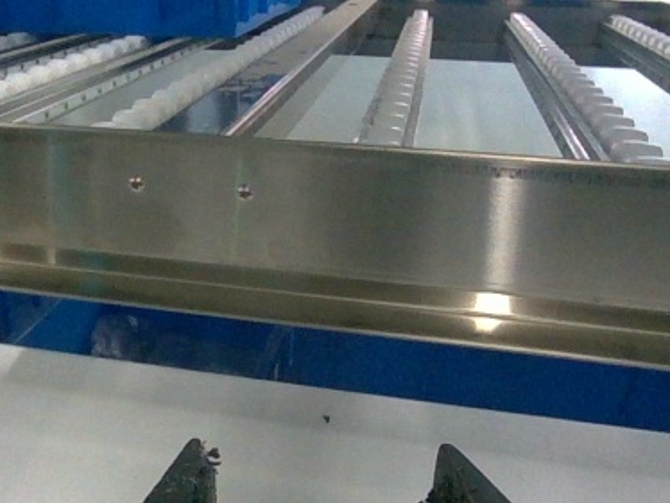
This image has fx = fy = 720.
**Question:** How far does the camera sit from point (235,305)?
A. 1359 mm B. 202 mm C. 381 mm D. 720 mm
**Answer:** C.

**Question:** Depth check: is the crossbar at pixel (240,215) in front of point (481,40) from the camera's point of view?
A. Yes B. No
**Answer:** A.

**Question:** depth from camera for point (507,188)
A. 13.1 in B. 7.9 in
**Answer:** A.

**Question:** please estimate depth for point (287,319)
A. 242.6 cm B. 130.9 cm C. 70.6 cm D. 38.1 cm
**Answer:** D.

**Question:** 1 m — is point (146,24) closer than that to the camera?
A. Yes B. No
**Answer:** A.

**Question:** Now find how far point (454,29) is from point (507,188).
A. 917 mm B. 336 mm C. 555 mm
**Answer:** A.

